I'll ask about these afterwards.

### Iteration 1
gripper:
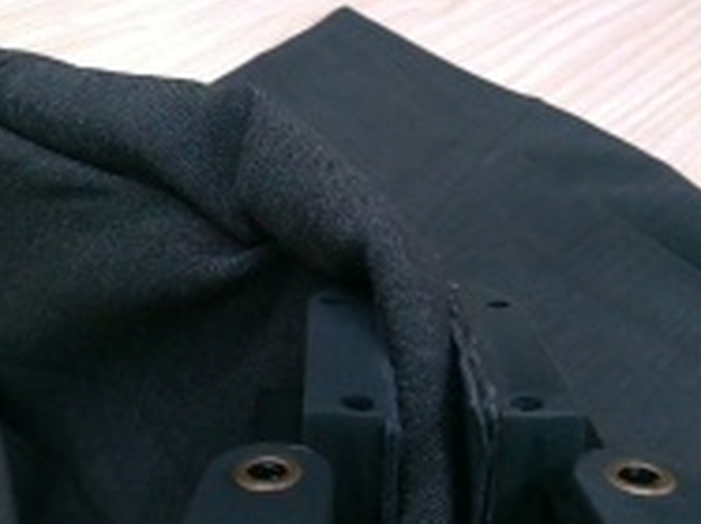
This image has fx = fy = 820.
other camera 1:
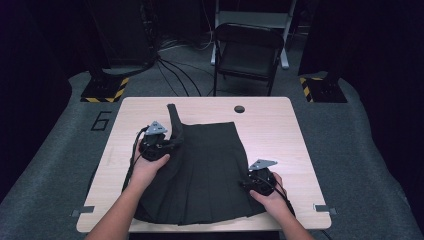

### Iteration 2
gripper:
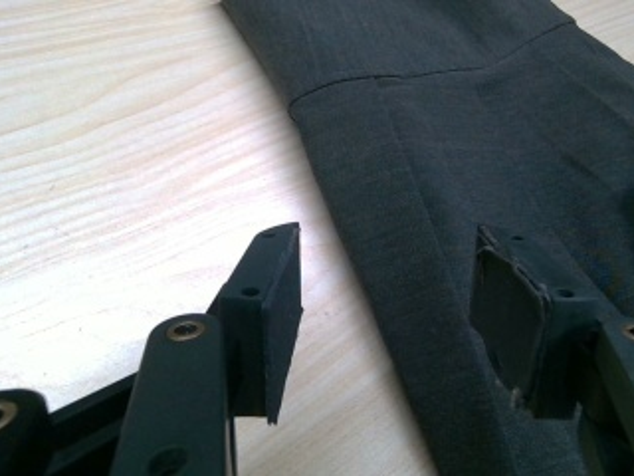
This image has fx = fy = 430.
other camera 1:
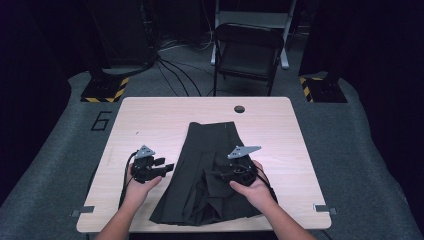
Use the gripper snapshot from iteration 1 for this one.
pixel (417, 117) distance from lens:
360 millimeters.
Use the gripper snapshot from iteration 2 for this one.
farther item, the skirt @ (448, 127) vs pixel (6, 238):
The skirt @ (448, 127).
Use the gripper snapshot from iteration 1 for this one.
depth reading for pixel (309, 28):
393 millimeters.
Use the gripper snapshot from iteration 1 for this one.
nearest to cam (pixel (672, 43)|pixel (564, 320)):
Pixel (564, 320).
